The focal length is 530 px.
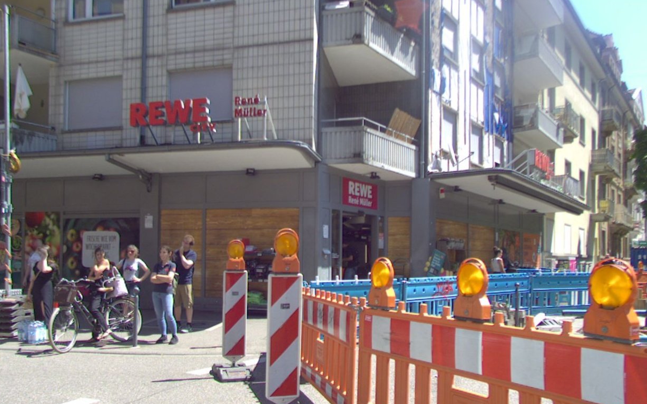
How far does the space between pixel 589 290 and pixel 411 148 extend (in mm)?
5308

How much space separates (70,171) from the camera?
12.6 metres

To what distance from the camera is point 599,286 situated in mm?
13058

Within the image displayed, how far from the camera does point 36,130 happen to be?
14725 mm

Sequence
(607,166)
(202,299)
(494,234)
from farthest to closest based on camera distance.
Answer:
(607,166)
(494,234)
(202,299)

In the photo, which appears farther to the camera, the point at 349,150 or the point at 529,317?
the point at 349,150

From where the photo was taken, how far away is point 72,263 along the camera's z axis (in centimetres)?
1308

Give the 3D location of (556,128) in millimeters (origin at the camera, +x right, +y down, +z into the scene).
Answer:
(9403, -2863, 22782)

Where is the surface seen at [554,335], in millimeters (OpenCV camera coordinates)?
(4611, 2622, 10906)

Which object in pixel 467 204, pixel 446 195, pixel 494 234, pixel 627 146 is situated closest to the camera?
pixel 446 195

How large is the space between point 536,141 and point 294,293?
21.2 m

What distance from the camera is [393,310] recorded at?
399 centimetres

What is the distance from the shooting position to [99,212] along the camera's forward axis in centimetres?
1312

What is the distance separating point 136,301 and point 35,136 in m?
6.41

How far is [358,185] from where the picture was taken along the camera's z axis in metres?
13.3

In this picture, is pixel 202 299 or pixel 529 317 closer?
pixel 529 317

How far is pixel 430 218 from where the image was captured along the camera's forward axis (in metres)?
14.5

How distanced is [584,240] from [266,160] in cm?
2673

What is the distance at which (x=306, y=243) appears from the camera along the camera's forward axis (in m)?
12.1

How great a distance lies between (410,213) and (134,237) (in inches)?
291

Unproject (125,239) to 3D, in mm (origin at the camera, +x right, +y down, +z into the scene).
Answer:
(-5059, 924, 12986)

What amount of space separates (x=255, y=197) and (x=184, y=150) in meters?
2.31
